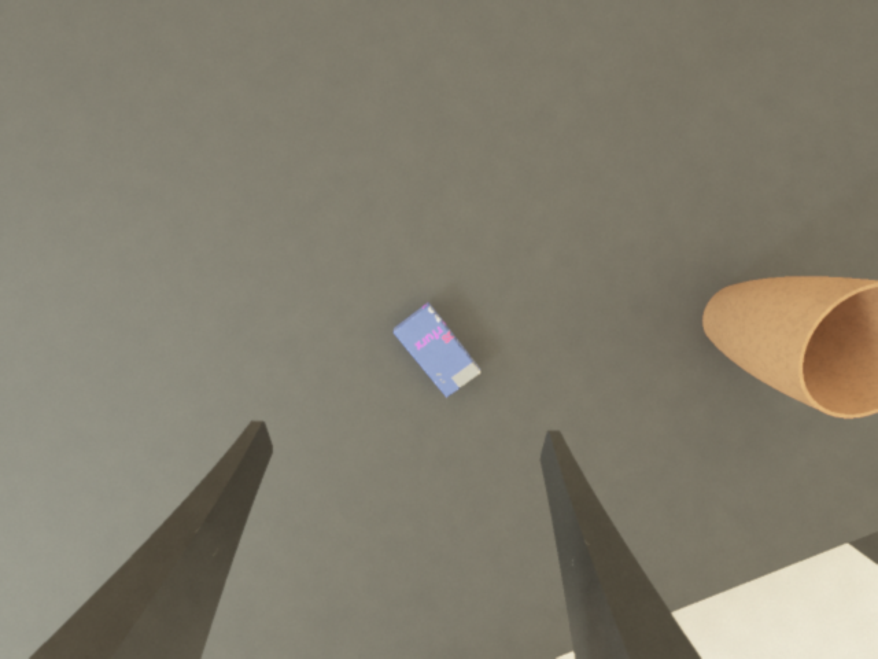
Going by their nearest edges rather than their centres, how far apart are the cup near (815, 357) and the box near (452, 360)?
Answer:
146 mm
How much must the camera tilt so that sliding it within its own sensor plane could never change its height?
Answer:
14 degrees
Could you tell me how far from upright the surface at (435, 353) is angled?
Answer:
90 degrees
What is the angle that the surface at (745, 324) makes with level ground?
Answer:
84 degrees
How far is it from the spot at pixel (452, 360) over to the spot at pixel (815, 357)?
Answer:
215 mm
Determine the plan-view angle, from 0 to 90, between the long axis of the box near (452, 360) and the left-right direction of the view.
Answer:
53 degrees
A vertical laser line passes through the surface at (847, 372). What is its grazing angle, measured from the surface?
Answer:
4 degrees
